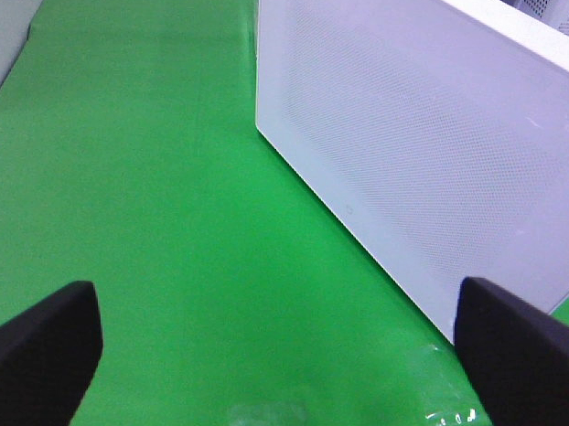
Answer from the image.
proximity winner the spot at column 114, row 356 vs the spot at column 57, row 127 = the spot at column 114, row 356
the spot at column 336, row 239 depth (from camera) = 463 mm
distance from camera to the spot at column 203, row 289 = 422 mm
the spot at column 138, row 37 vs the spot at column 112, row 337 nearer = the spot at column 112, row 337
camera depth of the spot at column 545, row 14 = 445 mm
